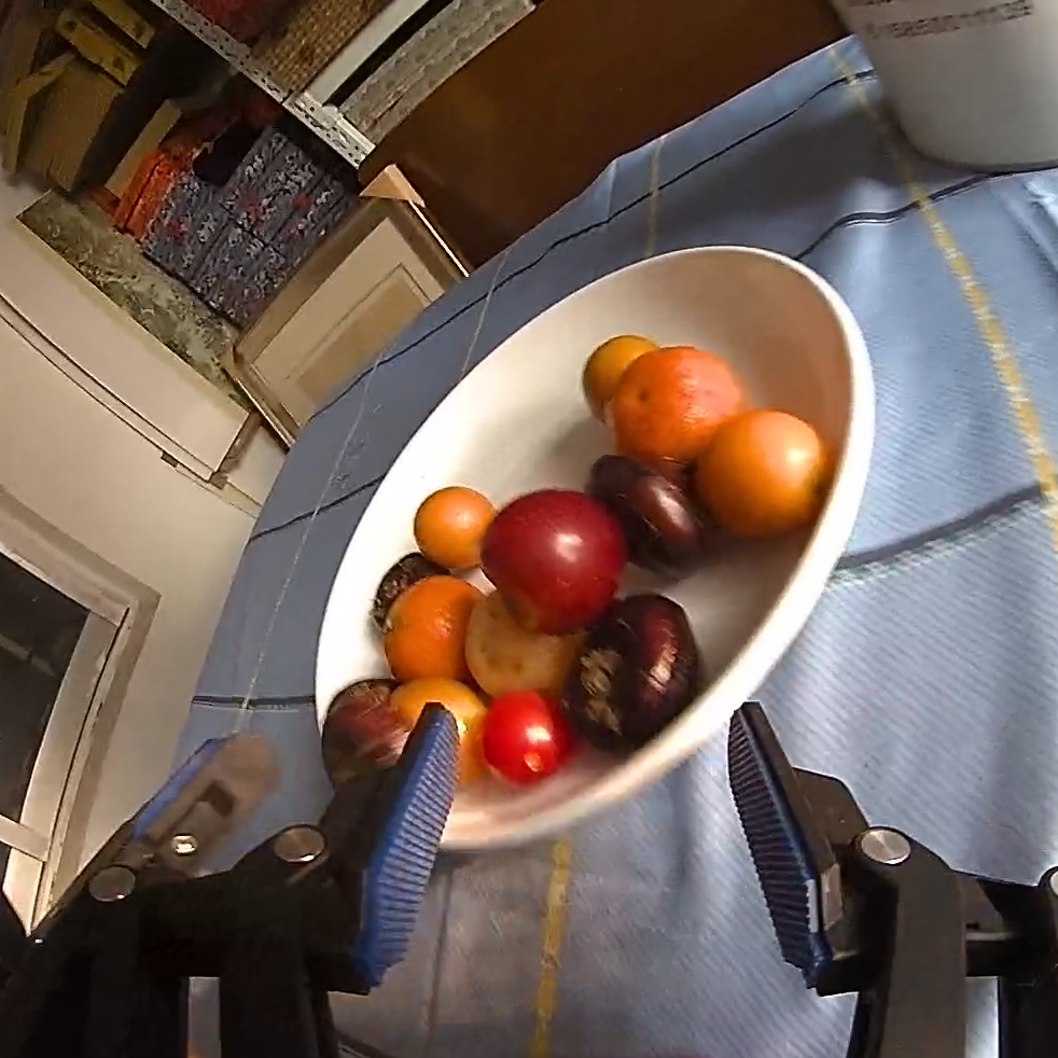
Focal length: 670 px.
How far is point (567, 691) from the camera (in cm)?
18.7
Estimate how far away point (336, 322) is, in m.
1.207
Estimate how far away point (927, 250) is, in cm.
22.3
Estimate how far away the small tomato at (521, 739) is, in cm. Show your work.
True size: about 2.8 cm
Opposite edges: (499, 695), (541, 780)
Apparent size = sqrt((541 - 499)^2 + (780 - 695)^2) = 95 px
Distance from the camera = focal length * true size / apparent size = 670 * 2.8 / 95 = 19.7 cm
